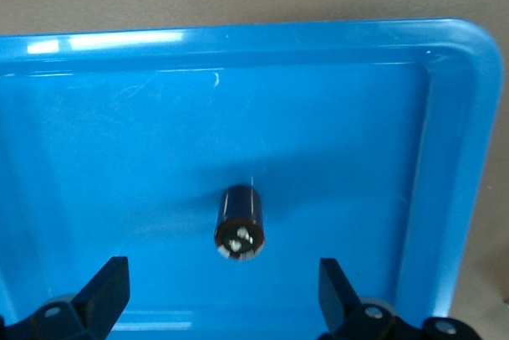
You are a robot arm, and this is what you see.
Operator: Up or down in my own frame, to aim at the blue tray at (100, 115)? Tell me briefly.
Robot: The gripper should go up.
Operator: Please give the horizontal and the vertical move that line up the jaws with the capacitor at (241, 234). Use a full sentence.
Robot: Move 0.3 inches right and 0.5 inches up to align with the capacitor at (241, 234).
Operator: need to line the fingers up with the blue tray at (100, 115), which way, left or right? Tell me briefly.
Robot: left
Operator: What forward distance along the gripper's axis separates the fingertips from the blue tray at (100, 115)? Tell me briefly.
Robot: The blue tray at (100, 115) is 2.3 inches ahead.
